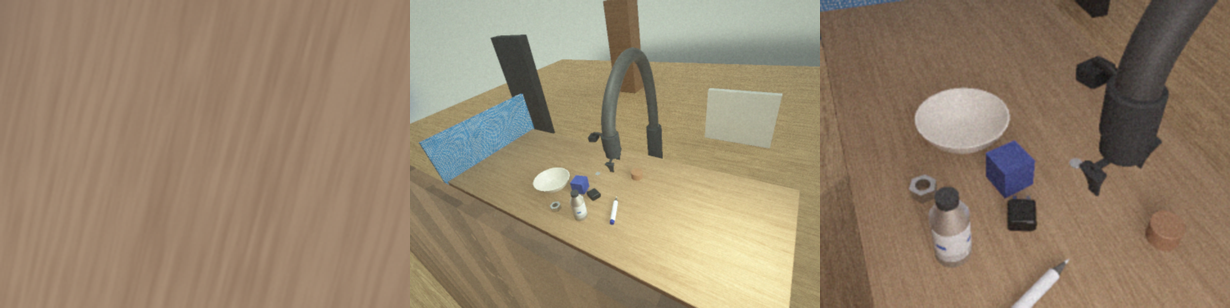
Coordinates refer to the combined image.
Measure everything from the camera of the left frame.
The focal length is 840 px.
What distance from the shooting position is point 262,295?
0.212 m

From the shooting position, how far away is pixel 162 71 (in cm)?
21.2

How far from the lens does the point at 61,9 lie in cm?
21.4

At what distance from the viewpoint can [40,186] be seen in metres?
0.218
